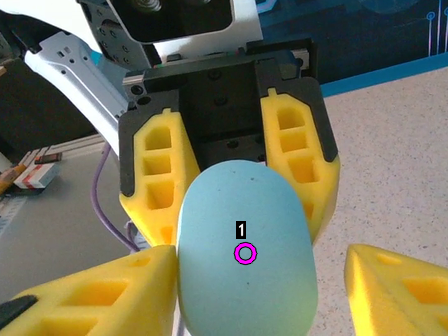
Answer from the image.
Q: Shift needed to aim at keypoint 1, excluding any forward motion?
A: 5 millimeters to the left and 9 millimeters up
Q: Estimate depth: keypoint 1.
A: approx. 84 millimeters
